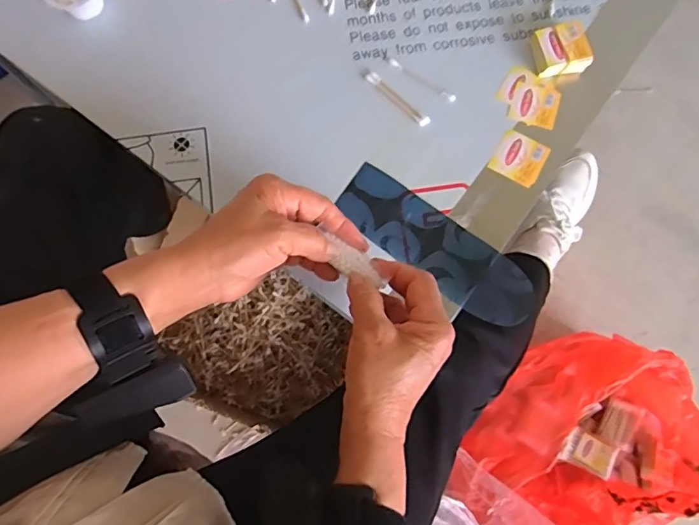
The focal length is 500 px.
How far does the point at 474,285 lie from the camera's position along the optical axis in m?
0.440

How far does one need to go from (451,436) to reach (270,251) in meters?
0.269

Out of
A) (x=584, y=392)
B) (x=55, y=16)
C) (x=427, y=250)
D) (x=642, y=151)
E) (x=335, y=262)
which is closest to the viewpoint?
(x=335, y=262)

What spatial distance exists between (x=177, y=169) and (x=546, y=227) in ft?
1.878

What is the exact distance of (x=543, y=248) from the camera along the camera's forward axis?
2.539 ft

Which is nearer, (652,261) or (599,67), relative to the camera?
(599,67)

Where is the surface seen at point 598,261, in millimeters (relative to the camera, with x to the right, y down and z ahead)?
(453, -2, 911)

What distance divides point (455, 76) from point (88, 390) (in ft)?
1.333

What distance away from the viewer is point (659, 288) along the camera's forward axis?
0.911m

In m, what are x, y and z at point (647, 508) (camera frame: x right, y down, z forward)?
(0.422, 0.348, 0.707)

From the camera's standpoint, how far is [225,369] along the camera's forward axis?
799 millimetres

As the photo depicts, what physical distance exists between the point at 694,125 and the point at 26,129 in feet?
3.573

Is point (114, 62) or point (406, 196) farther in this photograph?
point (114, 62)

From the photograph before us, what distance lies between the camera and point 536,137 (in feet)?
1.535

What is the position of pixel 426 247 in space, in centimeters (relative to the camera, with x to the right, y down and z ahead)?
(7.0, -1.3, 44.9)

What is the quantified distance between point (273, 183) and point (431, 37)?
0.845 ft

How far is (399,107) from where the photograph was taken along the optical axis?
474 millimetres

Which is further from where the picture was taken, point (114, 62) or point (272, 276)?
point (272, 276)

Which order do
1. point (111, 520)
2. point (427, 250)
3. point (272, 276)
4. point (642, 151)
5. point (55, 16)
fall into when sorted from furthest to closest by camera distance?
point (642, 151)
point (272, 276)
point (55, 16)
point (427, 250)
point (111, 520)

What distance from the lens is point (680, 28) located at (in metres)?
0.968

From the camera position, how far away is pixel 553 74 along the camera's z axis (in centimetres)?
47.5

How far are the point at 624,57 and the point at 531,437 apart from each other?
560mm

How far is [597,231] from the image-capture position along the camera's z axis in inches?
36.05
